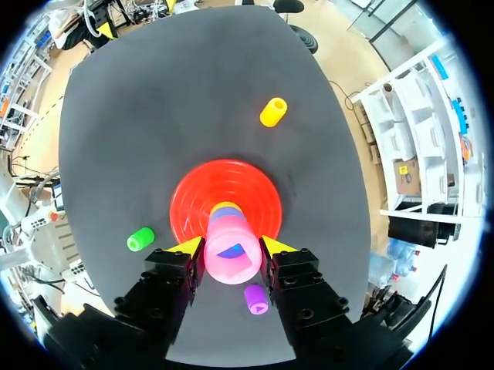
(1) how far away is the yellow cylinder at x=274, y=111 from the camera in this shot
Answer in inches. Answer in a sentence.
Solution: The range from the camera to the yellow cylinder at x=274, y=111 is 8.5 inches.
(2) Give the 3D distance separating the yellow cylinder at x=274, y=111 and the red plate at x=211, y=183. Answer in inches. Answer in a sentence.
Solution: Measured in 3D, the distance from the yellow cylinder at x=274, y=111 to the red plate at x=211, y=183 is 5.4 inches.
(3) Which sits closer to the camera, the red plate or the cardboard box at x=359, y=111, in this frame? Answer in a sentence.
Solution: Of the cardboard box at x=359, y=111 and the red plate, the one nearer the lens is the red plate.
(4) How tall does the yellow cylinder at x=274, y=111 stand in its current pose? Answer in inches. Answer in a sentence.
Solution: As it sits, the yellow cylinder at x=274, y=111 is 2.0 inches tall.
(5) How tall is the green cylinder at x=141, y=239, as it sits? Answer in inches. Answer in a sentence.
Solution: The green cylinder at x=141, y=239 stands 2.1 inches high.
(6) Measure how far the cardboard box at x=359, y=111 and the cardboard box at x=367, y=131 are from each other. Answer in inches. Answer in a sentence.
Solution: The straight-line distance between the cardboard box at x=359, y=111 and the cardboard box at x=367, y=131 is 7.8 inches.
